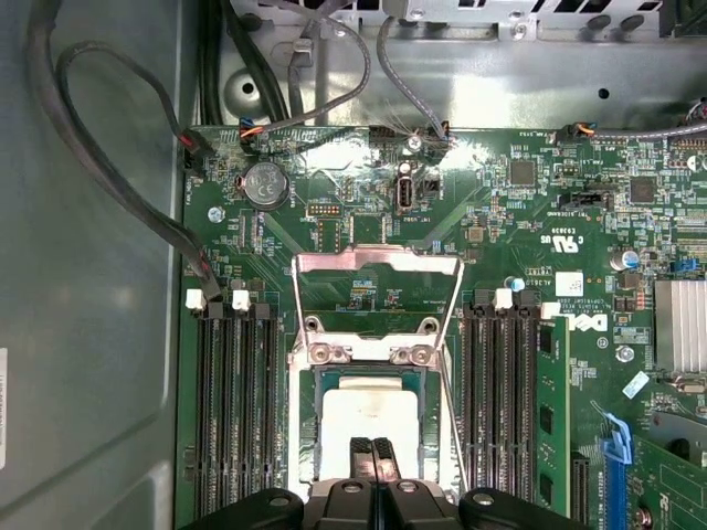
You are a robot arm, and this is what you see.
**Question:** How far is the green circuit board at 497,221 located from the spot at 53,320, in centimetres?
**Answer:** About 18.0 cm.

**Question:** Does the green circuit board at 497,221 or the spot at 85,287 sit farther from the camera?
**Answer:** The green circuit board at 497,221 is the farther one.

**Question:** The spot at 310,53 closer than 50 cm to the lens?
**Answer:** Yes

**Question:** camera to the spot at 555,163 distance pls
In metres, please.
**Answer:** It's 0.209 m away.

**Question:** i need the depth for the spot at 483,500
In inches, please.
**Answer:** 3.9 in, roughly.

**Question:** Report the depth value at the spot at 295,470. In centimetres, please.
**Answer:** It's roughly 20.2 cm from the lens.

